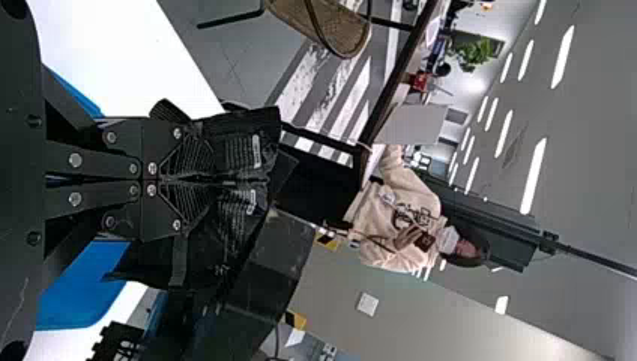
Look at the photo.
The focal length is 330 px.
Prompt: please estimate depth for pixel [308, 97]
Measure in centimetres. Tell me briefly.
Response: The depth of pixel [308, 97] is 308.6 cm.

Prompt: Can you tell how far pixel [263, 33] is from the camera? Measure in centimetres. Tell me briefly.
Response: Seen from the camera, pixel [263, 33] lies at a depth of 205.6 cm.

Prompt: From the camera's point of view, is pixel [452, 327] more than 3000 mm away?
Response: nope

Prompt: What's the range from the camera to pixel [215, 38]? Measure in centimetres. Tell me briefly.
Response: Looking through the camera, pixel [215, 38] is about 167.4 cm away.

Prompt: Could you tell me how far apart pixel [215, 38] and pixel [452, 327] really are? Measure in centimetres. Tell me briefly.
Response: The distance separating pixel [215, 38] and pixel [452, 327] is roughly 221.9 cm.

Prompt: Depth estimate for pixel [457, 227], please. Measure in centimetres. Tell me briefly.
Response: From where the picture was taken, pixel [457, 227] is about 170.0 cm away.

